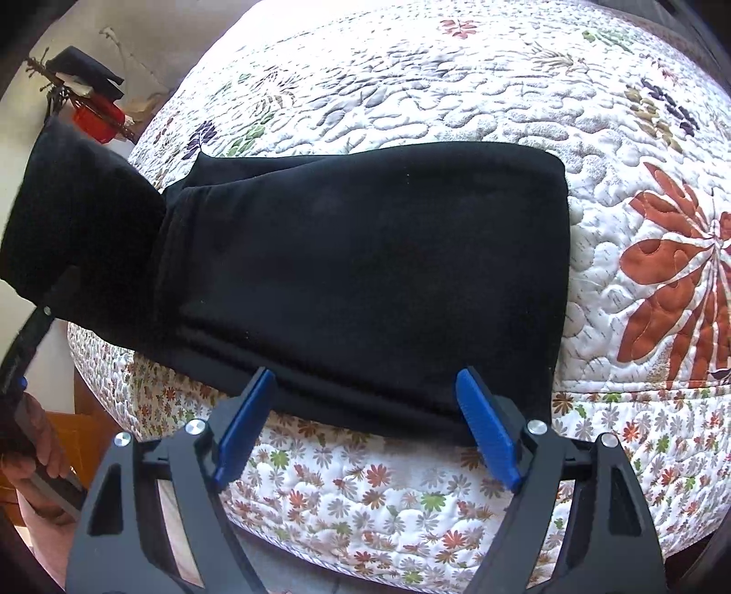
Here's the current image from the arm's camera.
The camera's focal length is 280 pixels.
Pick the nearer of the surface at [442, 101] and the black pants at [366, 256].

black pants at [366, 256]

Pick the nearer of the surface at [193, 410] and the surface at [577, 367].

surface at [577, 367]

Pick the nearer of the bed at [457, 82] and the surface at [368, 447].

surface at [368, 447]

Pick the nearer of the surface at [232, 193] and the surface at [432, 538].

surface at [432, 538]

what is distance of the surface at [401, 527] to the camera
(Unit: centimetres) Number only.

12.2

